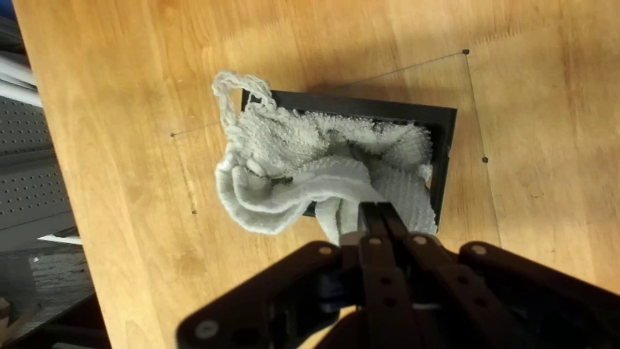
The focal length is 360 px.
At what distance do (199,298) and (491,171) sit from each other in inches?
13.29

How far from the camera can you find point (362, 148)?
0.25 m

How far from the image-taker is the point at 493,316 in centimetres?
8.3

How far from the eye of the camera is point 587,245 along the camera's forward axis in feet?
1.08

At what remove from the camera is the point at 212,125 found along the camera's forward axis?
0.38m

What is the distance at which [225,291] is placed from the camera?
0.40m

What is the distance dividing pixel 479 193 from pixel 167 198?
1.070 ft

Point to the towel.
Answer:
[290,141]

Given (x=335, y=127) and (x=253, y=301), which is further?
(x=335, y=127)

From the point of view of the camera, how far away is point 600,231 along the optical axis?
326 millimetres

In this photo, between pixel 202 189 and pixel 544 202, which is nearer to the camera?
pixel 544 202

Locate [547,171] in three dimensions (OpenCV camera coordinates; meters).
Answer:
(0.217, -0.004, 0.327)

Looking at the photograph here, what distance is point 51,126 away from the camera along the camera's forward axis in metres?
0.41

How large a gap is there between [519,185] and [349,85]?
18.5 centimetres

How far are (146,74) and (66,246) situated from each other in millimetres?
1409

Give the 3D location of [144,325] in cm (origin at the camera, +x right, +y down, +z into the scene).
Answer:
(-19.8, 17.6, 42.2)

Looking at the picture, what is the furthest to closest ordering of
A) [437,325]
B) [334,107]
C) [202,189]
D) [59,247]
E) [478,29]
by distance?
[59,247], [202,189], [478,29], [334,107], [437,325]

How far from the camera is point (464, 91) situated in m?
0.33
